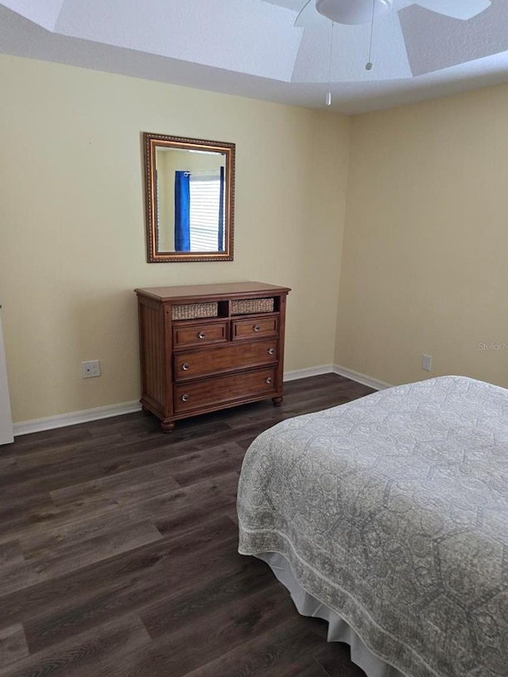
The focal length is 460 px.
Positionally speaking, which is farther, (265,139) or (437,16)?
(265,139)

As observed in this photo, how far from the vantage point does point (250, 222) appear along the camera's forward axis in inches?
147

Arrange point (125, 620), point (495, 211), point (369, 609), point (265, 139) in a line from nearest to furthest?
1. point (369, 609)
2. point (125, 620)
3. point (495, 211)
4. point (265, 139)

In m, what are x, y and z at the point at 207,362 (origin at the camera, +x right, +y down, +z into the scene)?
(-0.32, 0.17, 3.20)

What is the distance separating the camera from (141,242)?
3.27 metres

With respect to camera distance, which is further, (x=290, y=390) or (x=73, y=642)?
(x=290, y=390)

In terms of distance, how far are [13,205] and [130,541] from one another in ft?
6.83

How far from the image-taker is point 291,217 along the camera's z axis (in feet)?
12.9

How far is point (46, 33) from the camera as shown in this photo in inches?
90.5

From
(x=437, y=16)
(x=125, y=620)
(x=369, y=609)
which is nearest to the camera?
(x=369, y=609)

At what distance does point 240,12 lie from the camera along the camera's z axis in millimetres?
2592

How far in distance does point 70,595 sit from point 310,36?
3275 mm

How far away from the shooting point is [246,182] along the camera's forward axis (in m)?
3.63

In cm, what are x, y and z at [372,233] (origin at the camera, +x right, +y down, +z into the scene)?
(103, -91, 397)

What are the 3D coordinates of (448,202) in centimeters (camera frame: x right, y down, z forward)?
(142, -99, 335)

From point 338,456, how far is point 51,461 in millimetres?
1930

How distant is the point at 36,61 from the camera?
268 cm

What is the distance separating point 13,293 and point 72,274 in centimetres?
38

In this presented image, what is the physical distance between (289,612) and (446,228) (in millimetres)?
2809

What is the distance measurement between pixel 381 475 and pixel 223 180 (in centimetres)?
271

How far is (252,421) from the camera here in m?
3.34

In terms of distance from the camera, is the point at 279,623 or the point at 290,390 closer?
the point at 279,623

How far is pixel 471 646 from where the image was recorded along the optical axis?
3.55ft
